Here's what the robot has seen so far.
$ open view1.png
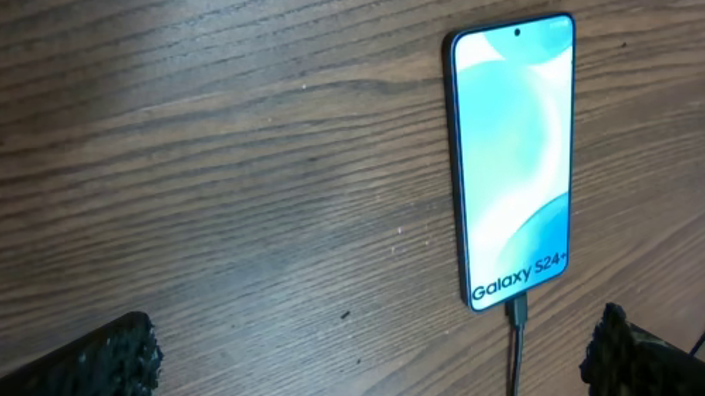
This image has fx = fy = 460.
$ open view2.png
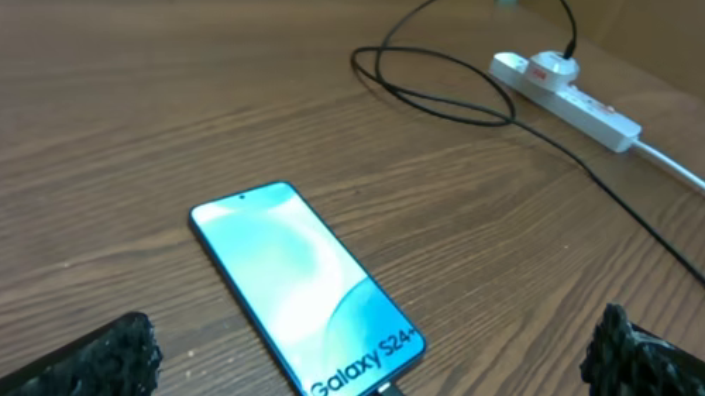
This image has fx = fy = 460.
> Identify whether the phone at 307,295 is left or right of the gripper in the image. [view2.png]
Left
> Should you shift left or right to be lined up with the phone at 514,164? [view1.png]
Right
